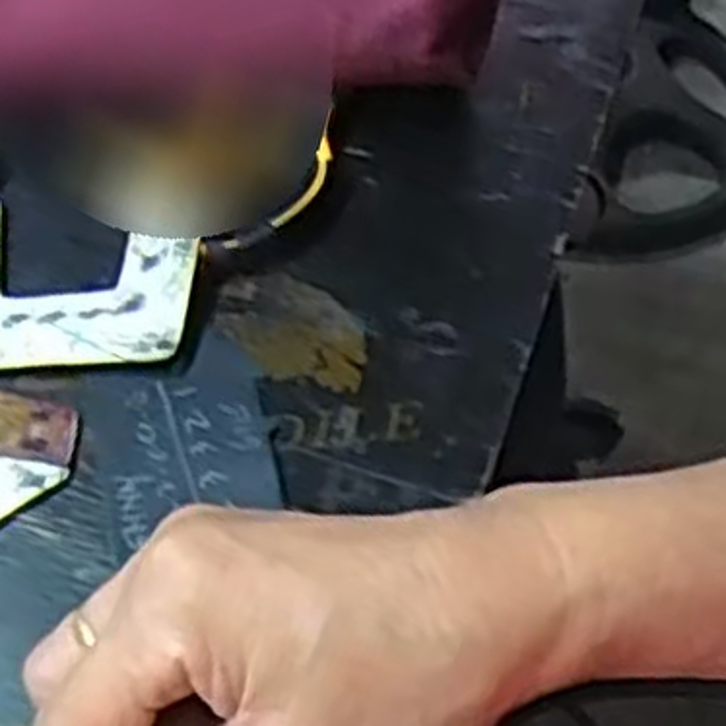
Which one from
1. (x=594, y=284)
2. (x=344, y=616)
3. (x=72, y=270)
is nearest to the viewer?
(x=344, y=616)

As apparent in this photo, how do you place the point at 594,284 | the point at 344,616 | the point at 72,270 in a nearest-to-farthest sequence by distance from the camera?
the point at 344,616, the point at 72,270, the point at 594,284

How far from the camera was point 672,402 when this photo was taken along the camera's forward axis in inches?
54.94

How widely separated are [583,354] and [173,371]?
1.014 metres

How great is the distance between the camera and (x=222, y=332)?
41.6 centimetres

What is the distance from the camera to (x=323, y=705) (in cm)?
27.1

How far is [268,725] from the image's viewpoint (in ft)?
0.892

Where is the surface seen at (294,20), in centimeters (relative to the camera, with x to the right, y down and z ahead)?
(-2.4, -12.0, 45.9)

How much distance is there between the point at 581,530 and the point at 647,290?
122.6 cm

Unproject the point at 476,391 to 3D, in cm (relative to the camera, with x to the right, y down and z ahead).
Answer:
(3.5, 0.9, 40.9)

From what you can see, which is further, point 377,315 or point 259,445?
point 377,315

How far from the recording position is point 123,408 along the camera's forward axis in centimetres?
39.1

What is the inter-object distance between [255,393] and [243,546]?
4.94 inches

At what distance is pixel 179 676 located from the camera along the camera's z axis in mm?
274

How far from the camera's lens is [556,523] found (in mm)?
296

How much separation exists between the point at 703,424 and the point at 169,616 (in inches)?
46.88

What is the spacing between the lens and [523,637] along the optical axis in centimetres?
27.8

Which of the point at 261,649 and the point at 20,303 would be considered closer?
the point at 261,649

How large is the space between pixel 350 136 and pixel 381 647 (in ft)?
0.807

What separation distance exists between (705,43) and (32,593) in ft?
4.995

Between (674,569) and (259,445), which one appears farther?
(259,445)

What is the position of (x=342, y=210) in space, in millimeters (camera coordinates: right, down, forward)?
(-7, -53, 453)

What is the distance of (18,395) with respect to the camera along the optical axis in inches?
15.35
